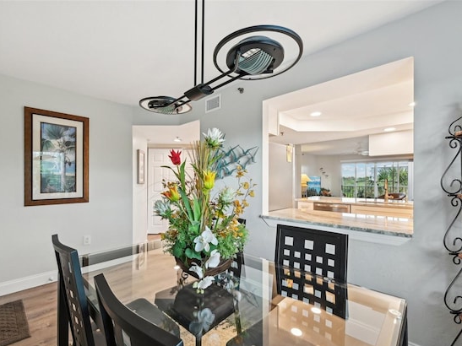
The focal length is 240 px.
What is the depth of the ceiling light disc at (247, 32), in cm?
95.3
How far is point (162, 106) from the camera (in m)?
1.691
